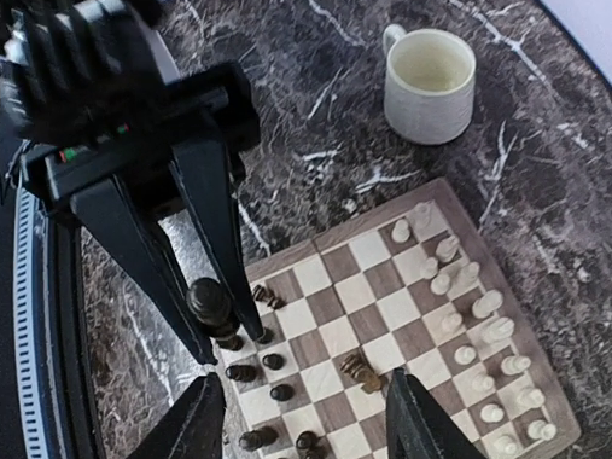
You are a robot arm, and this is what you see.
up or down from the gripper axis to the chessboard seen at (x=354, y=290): down
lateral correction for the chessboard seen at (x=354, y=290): right: 44 mm
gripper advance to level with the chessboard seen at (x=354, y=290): 224 mm
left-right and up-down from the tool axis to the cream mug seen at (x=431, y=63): right: 143 mm, up: 23 mm
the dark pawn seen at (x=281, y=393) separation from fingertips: 258 mm
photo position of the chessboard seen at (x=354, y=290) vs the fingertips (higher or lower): higher
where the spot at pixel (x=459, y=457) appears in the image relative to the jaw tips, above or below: below
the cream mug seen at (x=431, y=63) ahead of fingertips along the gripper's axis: 395 mm
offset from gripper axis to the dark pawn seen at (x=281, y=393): left: 19 mm, down: 209 mm
